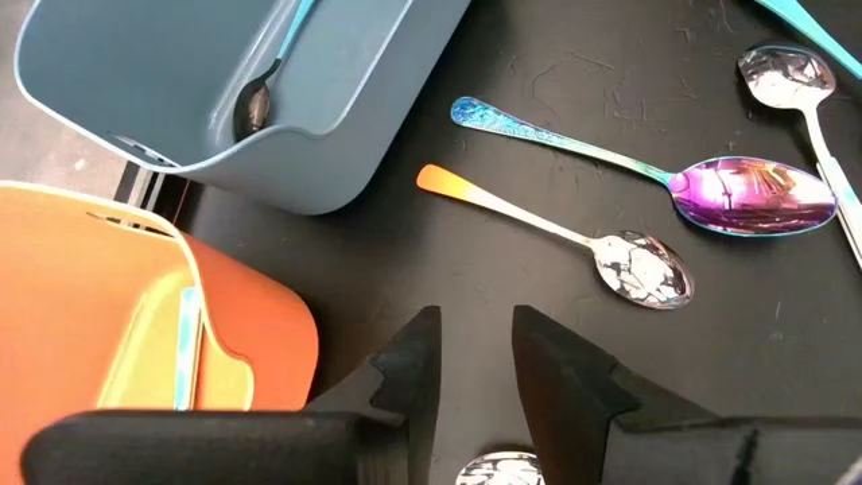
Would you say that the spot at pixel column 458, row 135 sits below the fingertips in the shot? no
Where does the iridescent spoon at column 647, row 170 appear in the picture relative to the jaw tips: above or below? above
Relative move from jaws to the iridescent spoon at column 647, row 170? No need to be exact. right: 108 mm; up: 13 mm; forward: 146 mm
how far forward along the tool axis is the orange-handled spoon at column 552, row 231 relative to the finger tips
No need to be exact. approx. 138 mm
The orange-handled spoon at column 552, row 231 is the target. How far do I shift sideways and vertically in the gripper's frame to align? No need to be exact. right: 56 mm; down: 20 mm
